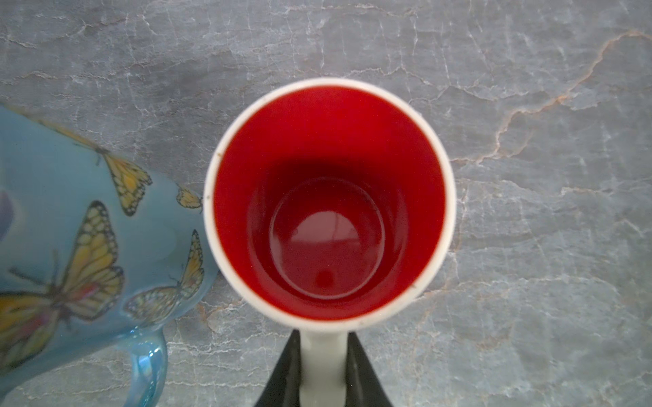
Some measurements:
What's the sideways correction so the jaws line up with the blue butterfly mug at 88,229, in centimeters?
Close to 7.2 cm to the left.
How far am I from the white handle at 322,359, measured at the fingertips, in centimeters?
The white handle at 322,359 is 1.5 cm away.
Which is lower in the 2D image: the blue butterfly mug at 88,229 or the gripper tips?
In the 2D image, the gripper tips appear lower than the blue butterfly mug at 88,229.
